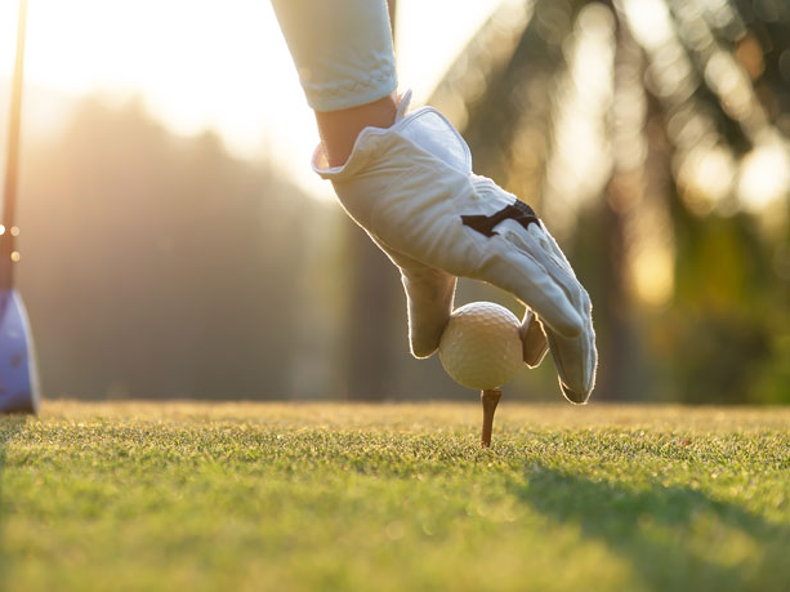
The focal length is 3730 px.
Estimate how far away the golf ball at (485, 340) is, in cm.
172.0
